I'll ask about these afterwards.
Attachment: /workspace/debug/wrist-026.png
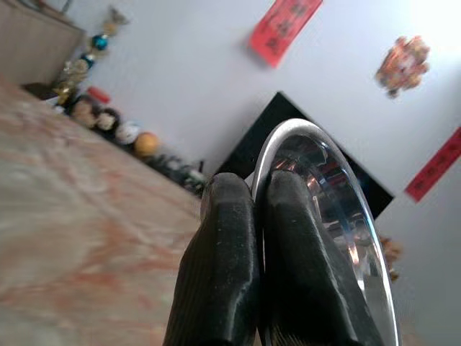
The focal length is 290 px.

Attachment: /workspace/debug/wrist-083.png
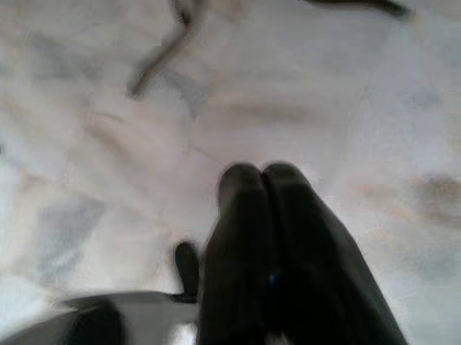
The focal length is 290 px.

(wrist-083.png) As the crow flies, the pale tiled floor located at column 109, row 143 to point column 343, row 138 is 54.1 centimeters.
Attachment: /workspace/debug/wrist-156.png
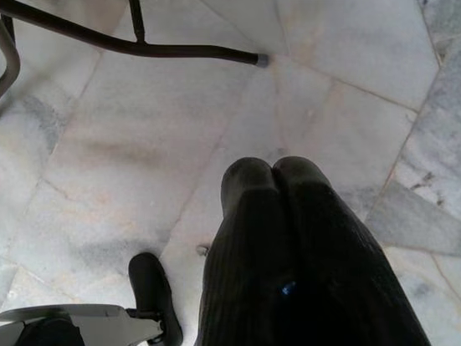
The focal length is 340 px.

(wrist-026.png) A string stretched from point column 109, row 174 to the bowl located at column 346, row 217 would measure 55.3 centimeters.
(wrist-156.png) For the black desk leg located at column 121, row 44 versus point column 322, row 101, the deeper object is point column 322, row 101.
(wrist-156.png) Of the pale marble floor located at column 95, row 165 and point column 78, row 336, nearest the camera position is point column 78, row 336.
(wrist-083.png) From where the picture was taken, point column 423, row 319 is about 57.9 centimeters away.
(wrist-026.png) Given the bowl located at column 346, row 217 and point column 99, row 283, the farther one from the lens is point column 99, row 283.
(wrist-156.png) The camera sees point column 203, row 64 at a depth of 69.1 centimeters.
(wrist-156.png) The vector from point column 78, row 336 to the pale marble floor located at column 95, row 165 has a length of 41.3 centimeters.
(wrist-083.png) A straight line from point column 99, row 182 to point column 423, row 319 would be 75.8 centimeters long.
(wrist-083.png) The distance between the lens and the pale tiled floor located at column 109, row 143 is 71.0 centimeters.
